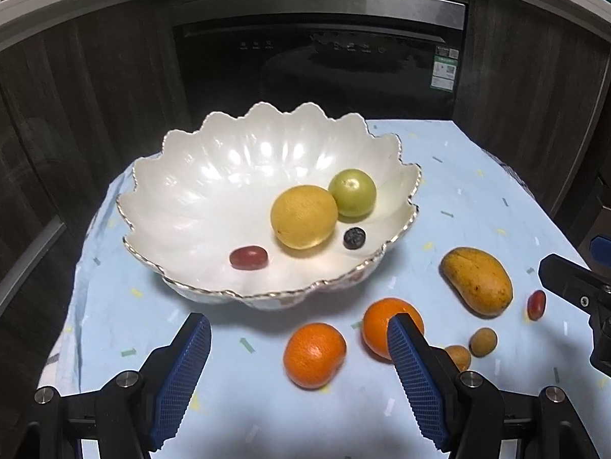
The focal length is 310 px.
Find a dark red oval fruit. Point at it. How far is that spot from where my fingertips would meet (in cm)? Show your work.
Where the fingertips would meet: at (297, 318), depth ≈ 13.1 cm
Dark red oval fruit: at (252, 256), depth ≈ 26.4 cm
Forward = object depth - fingertip depth = 26.4 - 13.1 = 13.3 cm
Right of the fingertips ≈ -3.8 cm
Down from the fingertips ≈ -1.8 cm
Total distance = √(forward² + right² + down²) = √(13.3² + (-3.8)² + (-1.8)²) = 13.9 cm
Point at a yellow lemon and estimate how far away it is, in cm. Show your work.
Position in the image: (303, 213)
Edge pixels: (274, 231), (335, 201)
Apparent size = √((335 - 274)² + (231 - 201)²) = 68 px
Physical size ≈ 5.8 cm
Depth = focal length · physical size / apparent size = 310 · 5.8 / 68 = 26.4 cm
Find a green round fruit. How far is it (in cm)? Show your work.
Position in the image: (351, 188)
Edge pixels: (343, 170), (364, 215)
Apparent size = √((364 - 343)² + (215 - 170)²) = 50 px
Physical size ≈ 4.7 cm
Depth = focal length · physical size / apparent size = 310 · 4.7 / 50 = 29.1 cm
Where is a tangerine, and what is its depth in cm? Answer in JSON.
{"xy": [315, 353], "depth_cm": 18.4}
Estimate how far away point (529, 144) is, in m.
0.483
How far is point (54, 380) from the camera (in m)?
0.191
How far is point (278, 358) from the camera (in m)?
0.220
